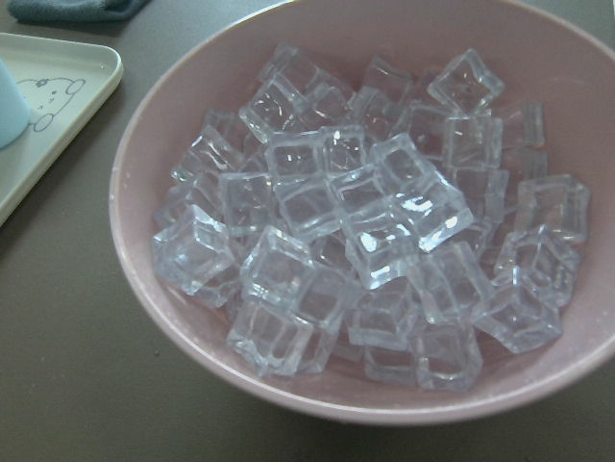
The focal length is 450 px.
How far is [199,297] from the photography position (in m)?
0.168

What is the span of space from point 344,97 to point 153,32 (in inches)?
9.51

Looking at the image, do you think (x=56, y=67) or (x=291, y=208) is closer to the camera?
(x=291, y=208)

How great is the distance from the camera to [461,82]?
0.683 ft

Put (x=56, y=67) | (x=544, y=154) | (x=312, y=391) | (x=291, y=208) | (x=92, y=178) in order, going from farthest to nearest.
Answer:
(x=56, y=67) > (x=92, y=178) > (x=544, y=154) > (x=291, y=208) > (x=312, y=391)

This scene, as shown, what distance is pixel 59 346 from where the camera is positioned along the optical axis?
0.234 meters

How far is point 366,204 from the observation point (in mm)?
182

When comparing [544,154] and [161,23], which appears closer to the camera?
[544,154]

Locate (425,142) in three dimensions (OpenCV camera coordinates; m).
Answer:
(0.055, -0.042, 0.209)

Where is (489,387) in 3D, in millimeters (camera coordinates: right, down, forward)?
(60, 51, 148)

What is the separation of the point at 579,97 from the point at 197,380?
0.214m

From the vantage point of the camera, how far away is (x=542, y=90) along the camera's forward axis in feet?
0.662

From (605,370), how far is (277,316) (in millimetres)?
153

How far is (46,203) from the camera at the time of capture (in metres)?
0.288

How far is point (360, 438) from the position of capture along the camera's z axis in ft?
0.639

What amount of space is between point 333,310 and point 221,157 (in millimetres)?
85

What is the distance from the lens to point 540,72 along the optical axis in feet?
0.657

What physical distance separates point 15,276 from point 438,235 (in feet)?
0.783

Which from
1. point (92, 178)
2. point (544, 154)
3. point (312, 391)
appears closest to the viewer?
point (312, 391)

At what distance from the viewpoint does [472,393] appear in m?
0.152

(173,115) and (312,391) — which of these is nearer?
(312,391)

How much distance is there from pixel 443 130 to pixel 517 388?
128 mm

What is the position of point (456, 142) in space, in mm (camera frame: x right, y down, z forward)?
(68, -41, 203)
